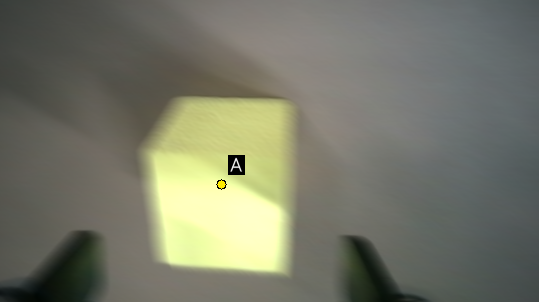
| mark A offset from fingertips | Left: 1 millimeter, up: 26 millimeters and forward: 13 millimeters |
